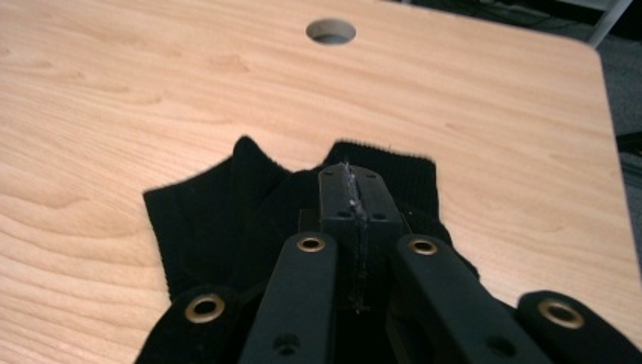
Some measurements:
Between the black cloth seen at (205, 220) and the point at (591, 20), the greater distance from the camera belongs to the point at (591, 20).
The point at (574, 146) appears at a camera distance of 241 mm.
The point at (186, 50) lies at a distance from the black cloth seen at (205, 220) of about 190 mm.
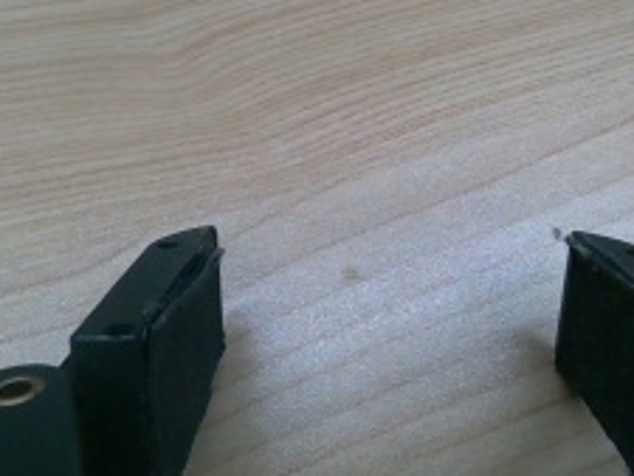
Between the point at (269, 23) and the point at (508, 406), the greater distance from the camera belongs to the point at (269, 23).
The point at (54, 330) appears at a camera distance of 110 mm.
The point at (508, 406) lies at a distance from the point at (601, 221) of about 44 mm.
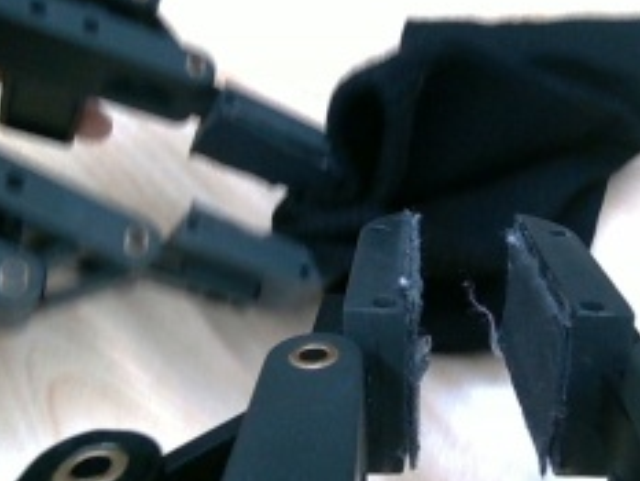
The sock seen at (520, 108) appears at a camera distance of 145 mm.
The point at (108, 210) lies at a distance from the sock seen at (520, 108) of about 97 mm.
